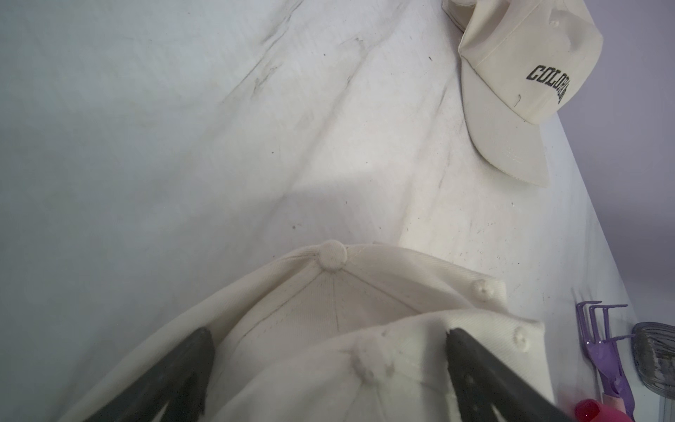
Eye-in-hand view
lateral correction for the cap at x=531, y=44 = right
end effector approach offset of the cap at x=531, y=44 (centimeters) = 22
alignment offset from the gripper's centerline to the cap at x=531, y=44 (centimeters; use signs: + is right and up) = (20, 12)
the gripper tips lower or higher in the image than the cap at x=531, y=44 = lower
